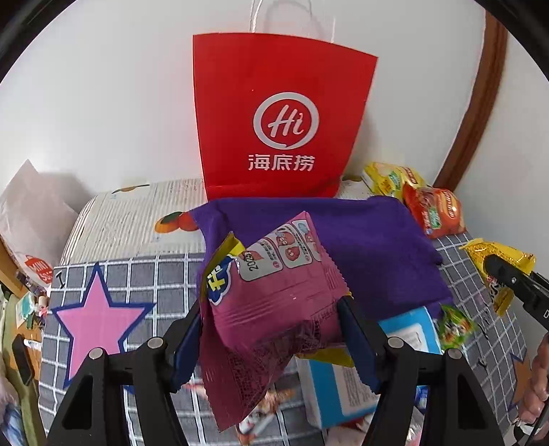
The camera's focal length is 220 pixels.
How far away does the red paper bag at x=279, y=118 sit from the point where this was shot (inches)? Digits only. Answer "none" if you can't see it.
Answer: 10.1
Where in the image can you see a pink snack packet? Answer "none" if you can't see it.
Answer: x=275, y=280
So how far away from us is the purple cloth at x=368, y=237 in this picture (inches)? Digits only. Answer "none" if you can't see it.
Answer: 13.4
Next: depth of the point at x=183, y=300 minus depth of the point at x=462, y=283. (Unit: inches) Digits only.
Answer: -2.0
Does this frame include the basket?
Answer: no
